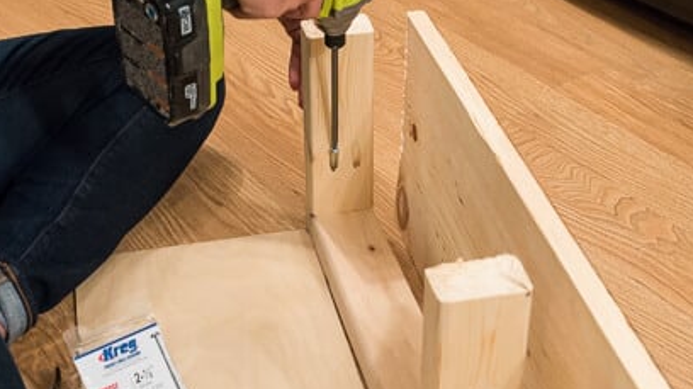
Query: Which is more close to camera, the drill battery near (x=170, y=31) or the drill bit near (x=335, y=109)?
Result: drill battery
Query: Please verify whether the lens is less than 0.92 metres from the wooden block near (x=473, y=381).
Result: nope
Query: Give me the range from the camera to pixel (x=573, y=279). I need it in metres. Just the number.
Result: 1.18
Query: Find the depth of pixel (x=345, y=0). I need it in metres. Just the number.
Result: 1.45
